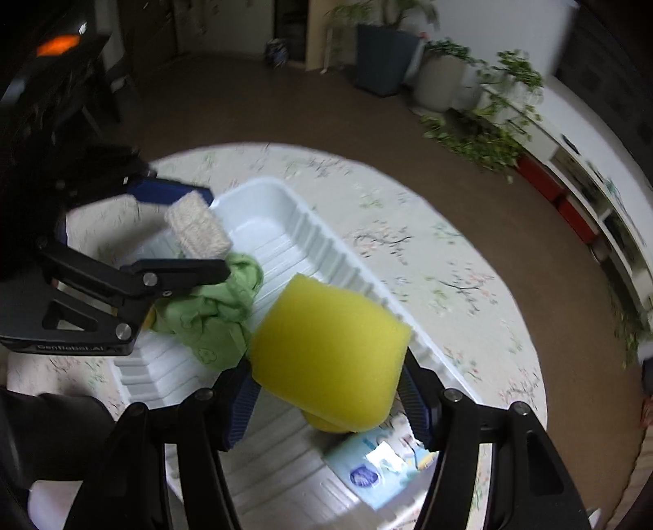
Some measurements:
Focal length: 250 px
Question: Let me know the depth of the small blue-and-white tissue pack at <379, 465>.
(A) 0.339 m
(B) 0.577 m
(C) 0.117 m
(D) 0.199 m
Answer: (C)

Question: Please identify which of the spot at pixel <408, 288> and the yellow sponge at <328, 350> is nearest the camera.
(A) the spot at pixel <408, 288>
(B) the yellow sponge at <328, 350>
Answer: (B)

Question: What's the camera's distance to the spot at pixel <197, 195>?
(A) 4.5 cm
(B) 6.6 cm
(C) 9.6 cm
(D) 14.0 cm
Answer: (D)

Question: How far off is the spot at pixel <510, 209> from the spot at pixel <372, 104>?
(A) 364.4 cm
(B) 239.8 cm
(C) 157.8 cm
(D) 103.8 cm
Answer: (D)

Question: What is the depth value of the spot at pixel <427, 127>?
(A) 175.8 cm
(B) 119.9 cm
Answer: (B)

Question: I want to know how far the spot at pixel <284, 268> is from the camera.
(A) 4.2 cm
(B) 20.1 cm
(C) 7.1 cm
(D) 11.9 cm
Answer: (B)

